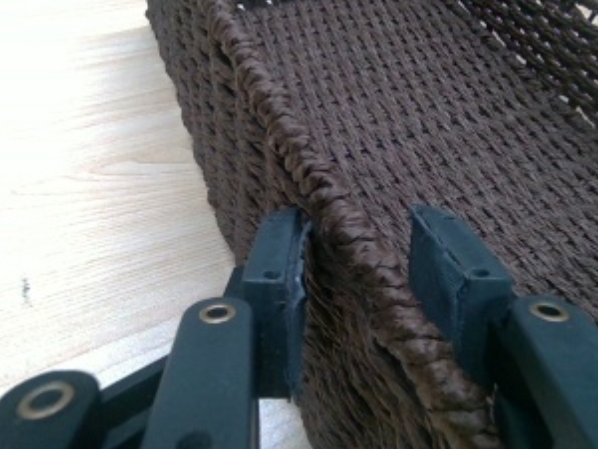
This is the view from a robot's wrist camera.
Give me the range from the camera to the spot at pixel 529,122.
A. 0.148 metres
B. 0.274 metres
B

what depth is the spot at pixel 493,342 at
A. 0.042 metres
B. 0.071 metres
B

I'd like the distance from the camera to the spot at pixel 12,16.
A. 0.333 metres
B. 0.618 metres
A

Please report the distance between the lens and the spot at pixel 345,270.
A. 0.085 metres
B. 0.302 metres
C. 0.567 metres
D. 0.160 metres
A

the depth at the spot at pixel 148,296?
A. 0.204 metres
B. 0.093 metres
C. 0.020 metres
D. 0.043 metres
A

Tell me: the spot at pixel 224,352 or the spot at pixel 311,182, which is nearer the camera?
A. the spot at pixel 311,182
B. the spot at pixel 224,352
B

